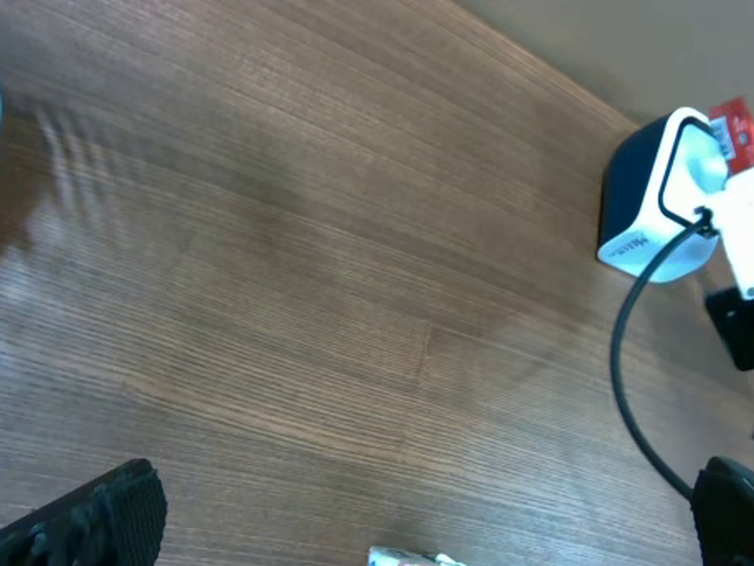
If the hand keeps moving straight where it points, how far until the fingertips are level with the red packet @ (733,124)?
14.2in
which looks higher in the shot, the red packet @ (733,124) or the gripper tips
the red packet @ (733,124)
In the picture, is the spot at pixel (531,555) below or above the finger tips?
below
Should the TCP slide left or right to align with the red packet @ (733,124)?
right
